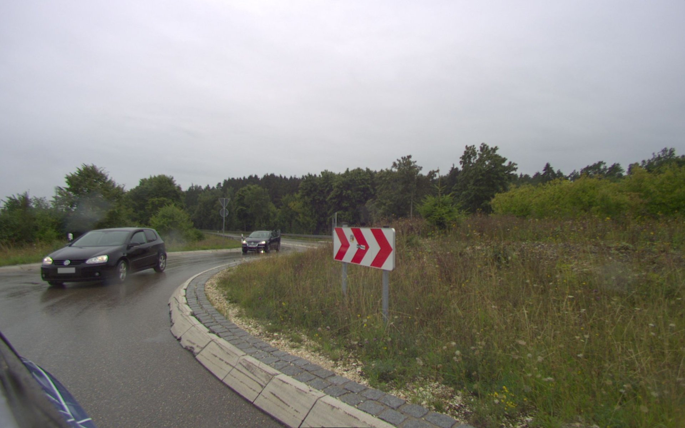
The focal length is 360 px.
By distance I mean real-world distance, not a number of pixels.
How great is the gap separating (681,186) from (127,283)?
47.3ft

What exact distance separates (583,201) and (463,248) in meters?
6.16

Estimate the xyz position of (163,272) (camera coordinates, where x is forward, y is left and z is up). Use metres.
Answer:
(11.70, 5.71, -1.91)

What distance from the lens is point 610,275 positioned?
4.85m

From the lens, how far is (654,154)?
1738 inches

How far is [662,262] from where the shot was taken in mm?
5382

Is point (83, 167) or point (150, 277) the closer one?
point (150, 277)

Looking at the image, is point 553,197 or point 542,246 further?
point 553,197

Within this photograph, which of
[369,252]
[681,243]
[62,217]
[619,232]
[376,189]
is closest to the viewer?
[369,252]

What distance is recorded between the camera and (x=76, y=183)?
22113 millimetres

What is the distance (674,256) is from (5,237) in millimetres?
24519

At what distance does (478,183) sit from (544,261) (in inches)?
1480

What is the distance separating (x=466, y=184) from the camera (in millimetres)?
43113

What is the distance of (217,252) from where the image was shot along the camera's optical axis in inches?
926

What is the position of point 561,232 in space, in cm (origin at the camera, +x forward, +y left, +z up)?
(743, -468, -39)

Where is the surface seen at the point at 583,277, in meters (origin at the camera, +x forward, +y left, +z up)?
(5.14, -3.56, -0.90)

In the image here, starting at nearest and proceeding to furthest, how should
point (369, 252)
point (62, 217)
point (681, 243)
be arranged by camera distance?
point (369, 252) → point (681, 243) → point (62, 217)

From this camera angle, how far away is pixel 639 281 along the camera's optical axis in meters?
4.60

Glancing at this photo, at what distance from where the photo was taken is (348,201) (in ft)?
190

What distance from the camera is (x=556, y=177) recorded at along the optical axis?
33.2 ft

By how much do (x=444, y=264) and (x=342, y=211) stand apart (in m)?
52.6

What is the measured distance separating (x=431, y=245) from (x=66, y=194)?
24679 millimetres

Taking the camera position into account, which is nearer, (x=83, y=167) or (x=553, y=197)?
(x=553, y=197)
